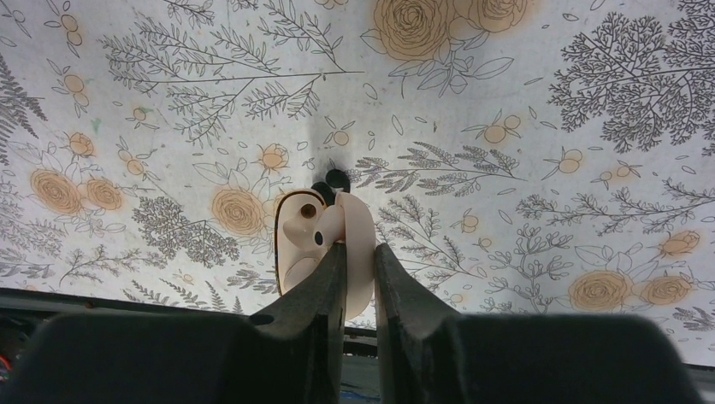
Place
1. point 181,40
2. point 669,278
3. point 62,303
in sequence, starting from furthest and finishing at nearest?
1. point 62,303
2. point 669,278
3. point 181,40

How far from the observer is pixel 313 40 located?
0.199 meters

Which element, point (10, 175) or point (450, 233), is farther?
point (10, 175)

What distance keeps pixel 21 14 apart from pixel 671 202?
395 millimetres

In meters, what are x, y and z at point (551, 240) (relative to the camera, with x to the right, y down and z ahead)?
(0.126, 0.025, 0.238)

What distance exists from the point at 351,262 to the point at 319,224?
0.020 meters

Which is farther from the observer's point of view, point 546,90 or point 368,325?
point 368,325

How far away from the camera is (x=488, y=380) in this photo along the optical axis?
0.098 ft

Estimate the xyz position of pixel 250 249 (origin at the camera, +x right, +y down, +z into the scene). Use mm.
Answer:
(-82, 37, 283)

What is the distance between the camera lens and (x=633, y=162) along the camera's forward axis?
0.673 ft

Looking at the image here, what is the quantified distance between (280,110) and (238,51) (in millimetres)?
39

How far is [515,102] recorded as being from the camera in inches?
7.83

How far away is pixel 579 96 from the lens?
0.192m

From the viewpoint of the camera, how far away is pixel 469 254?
254mm

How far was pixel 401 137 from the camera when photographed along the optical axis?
0.719 ft

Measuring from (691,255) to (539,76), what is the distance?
0.518 feet

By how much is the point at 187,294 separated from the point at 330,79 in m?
0.229

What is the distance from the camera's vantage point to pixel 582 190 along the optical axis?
21.8 cm

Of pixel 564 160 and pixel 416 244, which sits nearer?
pixel 564 160

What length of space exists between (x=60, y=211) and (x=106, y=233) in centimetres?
3.8

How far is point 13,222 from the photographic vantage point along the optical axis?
30.9 centimetres

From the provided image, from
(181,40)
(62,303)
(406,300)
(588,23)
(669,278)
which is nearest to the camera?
(406,300)

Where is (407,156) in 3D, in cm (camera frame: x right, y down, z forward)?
(3.0, -2.7, 22.5)
